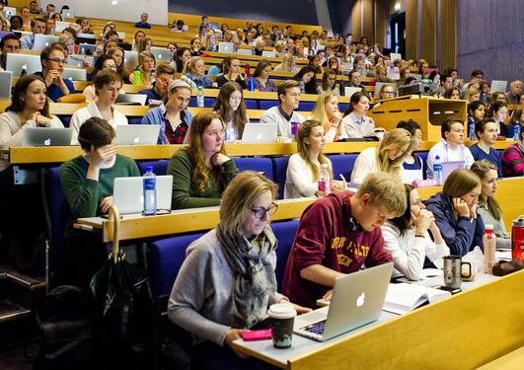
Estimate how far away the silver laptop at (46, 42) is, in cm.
631.2
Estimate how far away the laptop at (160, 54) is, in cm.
718.8
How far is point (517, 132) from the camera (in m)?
5.363
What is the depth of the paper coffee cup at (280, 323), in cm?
121.7
